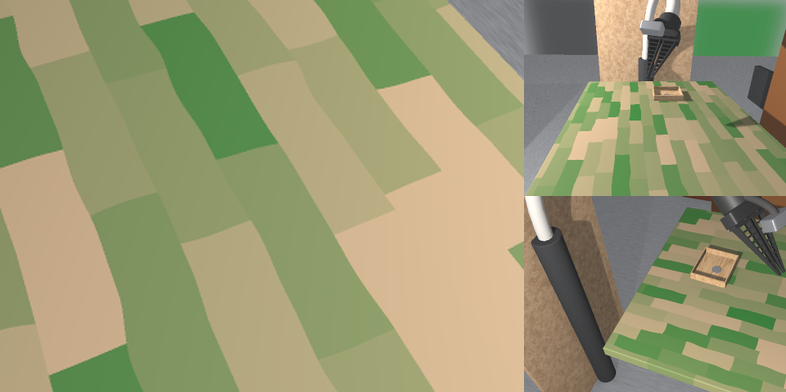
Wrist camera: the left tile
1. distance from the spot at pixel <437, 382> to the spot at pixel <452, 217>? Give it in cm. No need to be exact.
8 cm
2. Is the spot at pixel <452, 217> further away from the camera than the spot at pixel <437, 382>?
yes
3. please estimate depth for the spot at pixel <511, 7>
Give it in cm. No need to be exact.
165 cm
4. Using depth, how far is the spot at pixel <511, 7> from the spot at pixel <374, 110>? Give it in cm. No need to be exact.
155 cm
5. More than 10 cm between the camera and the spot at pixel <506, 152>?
yes
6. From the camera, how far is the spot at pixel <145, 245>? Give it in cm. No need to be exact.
26 cm
